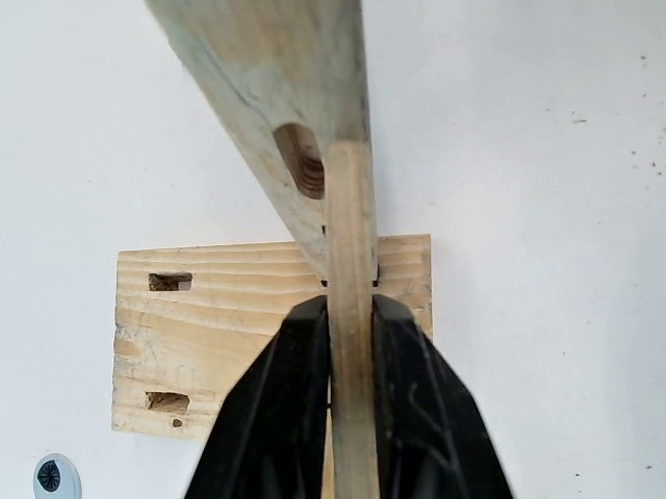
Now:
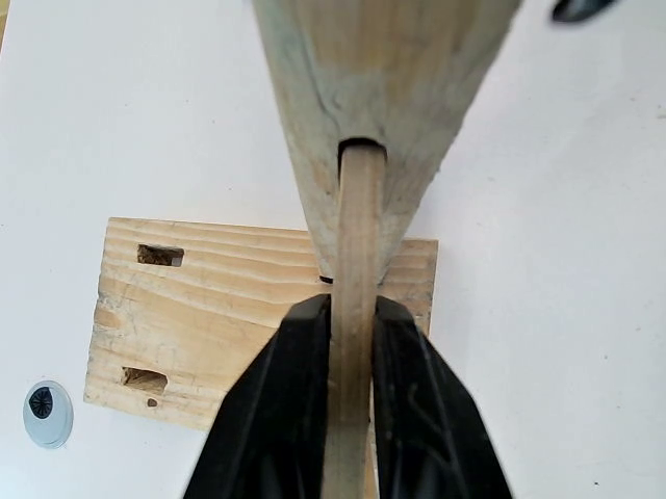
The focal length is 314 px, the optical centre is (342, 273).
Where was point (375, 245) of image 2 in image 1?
moved
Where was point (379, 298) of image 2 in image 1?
on the gripper
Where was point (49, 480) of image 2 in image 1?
out of view
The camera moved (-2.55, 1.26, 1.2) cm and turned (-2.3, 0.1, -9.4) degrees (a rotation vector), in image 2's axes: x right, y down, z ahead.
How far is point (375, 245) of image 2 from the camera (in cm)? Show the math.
In image 1: it moved, so can't triangulate
Depth ~ 7.9 cm
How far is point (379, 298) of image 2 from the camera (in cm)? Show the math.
In image 1: it moves with the camera, so can't triangulate
Depth ~ 8.7 cm
